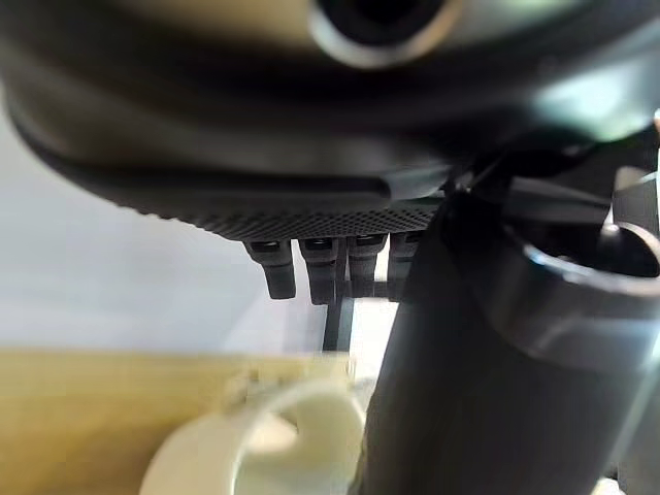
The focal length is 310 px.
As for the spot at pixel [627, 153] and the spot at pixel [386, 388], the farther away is the spot at pixel [386, 388].
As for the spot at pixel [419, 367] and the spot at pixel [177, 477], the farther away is the spot at pixel [177, 477].
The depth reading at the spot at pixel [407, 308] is 0.070 m.
